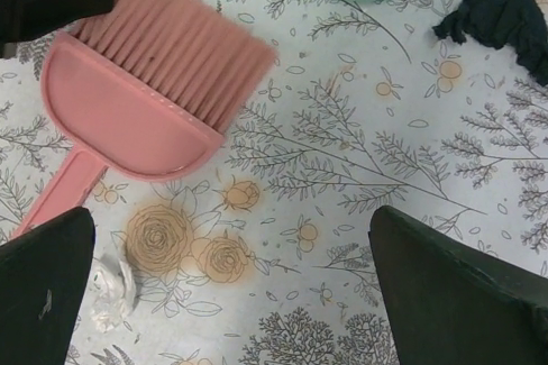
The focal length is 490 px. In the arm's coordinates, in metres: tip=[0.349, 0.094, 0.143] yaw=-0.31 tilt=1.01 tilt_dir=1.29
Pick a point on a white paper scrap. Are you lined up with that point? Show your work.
White paper scrap: pixel (112, 293)
Spot straight below the gripper: (245, 220)
Error right in the image ≈ -0.074 m
Error up in the image ≈ -0.041 m
Image right, in the arm's axes = (cos(yaw), sin(yaw)) = (cos(-0.31), sin(-0.31)) = (0.952, -0.305)
Image up, in the arm's axes = (-sin(yaw), cos(yaw)) = (0.305, 0.952)
Move = error right × image right + error up × image up = -0.074 × (0.952, -0.305) + (-0.041) × (0.305, 0.952) = (-0.083, -0.016) m
Target = tip + move = (0.349, 0.094) + (-0.083, -0.016) = (0.266, 0.078) m
Distance to move = √((-0.083)² + (-0.016)²) = 0.085 m
Lined up (within 0.02 m)? 0.085 ≥ 0.02, so no
